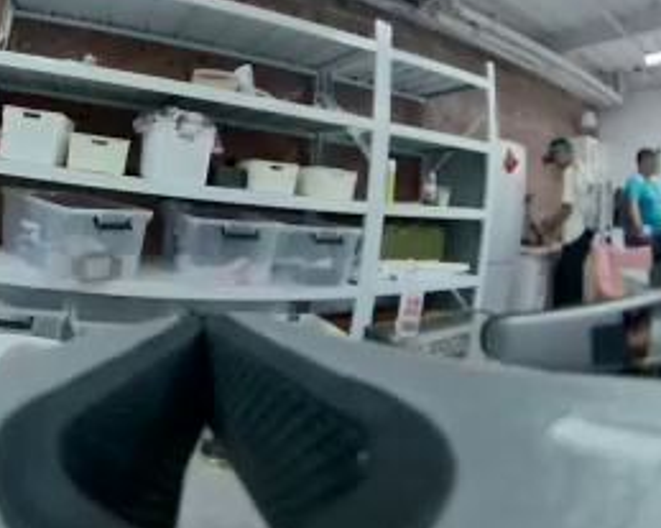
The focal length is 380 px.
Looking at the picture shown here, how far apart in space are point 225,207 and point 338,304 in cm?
87.3

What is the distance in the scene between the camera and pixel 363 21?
243.7cm

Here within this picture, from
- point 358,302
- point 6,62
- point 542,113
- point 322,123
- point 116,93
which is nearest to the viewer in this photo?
point 6,62

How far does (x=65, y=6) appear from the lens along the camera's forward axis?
1.220m

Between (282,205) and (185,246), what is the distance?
461mm

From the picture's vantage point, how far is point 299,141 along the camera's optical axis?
233.9 centimetres

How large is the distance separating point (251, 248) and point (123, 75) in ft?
2.913

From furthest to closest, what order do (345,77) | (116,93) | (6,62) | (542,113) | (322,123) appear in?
1. (542,113)
2. (345,77)
3. (322,123)
4. (116,93)
5. (6,62)

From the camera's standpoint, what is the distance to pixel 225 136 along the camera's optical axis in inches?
81.26

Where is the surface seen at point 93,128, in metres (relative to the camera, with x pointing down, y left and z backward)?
(-0.642, 1.183, -1.617)

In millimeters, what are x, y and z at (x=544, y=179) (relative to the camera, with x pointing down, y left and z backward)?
(-754, -2319, -4169)

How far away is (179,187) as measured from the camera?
1.401m

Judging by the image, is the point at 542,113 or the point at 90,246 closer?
the point at 90,246

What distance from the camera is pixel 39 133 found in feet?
3.597

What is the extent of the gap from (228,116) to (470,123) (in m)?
2.276

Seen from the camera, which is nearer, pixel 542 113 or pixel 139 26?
pixel 139 26

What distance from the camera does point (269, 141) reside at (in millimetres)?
2224

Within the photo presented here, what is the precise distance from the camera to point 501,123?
3549 millimetres

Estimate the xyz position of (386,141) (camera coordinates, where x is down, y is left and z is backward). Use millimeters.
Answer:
(-591, -299, -1938)

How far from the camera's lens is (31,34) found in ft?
4.232

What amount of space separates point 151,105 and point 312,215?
1160mm

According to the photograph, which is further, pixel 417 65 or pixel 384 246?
pixel 384 246

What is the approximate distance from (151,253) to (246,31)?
129.1 centimetres
